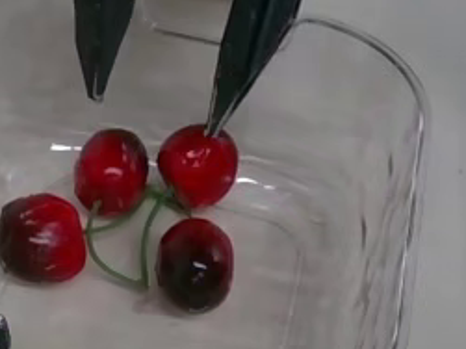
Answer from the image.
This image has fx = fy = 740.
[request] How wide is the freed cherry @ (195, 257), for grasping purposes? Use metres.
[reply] 0.025 m
